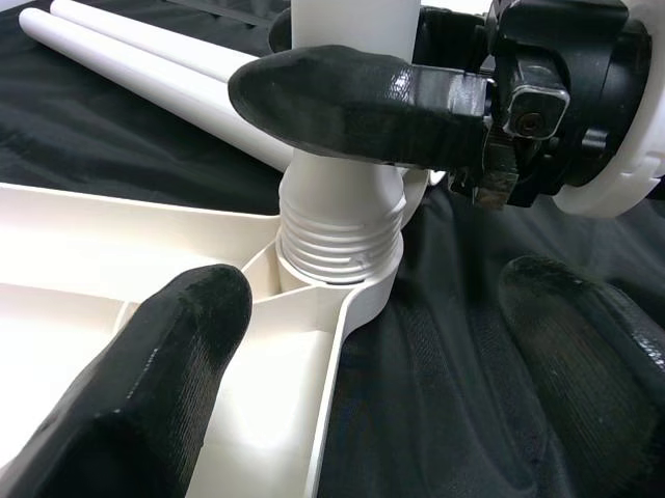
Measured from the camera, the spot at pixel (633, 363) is 6 centimeters away.
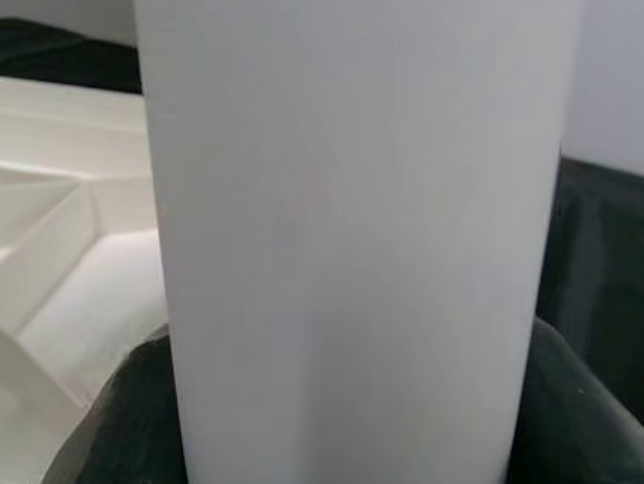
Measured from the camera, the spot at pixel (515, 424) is 6 centimeters away.
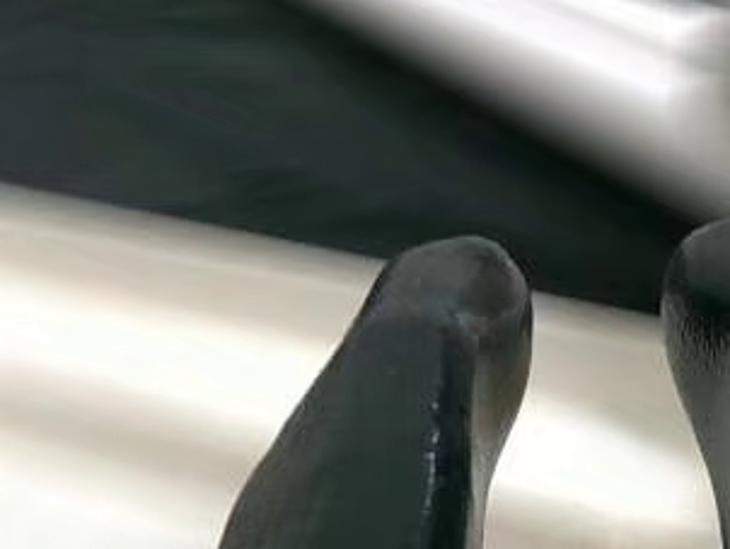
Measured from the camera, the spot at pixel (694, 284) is 9 centimeters away.
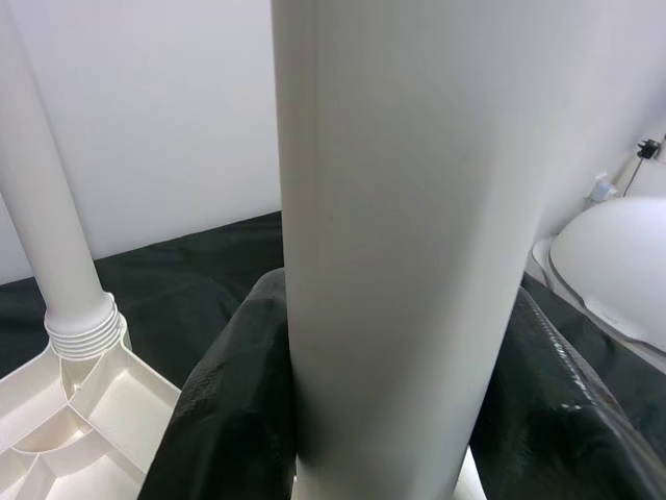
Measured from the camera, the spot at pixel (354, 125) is 5 centimeters away.
